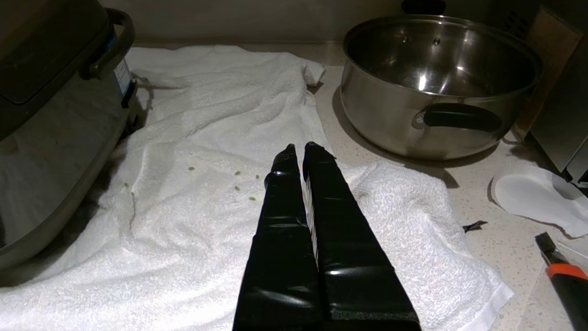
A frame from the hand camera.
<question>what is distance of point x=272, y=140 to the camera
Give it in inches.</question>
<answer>19.2 in</answer>
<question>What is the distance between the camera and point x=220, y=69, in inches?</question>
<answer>23.8 in</answer>
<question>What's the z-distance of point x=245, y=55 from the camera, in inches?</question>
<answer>25.0 in</answer>
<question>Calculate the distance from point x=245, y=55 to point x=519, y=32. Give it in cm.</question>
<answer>44.1 cm</answer>
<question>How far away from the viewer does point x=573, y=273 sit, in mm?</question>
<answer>352 mm</answer>
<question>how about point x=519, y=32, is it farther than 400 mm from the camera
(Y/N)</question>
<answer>Y</answer>
